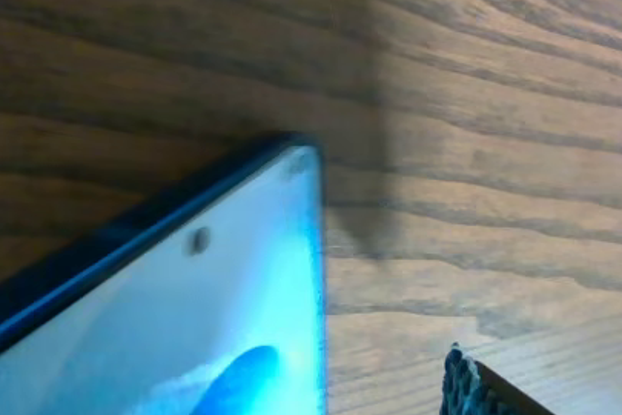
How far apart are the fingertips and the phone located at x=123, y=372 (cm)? The separation between the fingertips and the phone located at x=123, y=372 measures 2.9 cm.
